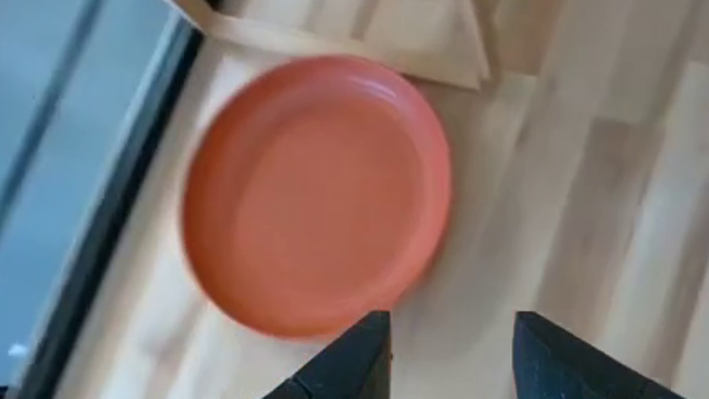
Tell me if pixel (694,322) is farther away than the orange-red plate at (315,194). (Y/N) N.
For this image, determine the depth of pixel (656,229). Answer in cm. 30.7 centimetres.
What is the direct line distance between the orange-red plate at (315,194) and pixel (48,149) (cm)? 165.6 centimetres.
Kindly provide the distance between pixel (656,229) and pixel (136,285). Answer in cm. 37.7 centimetres.
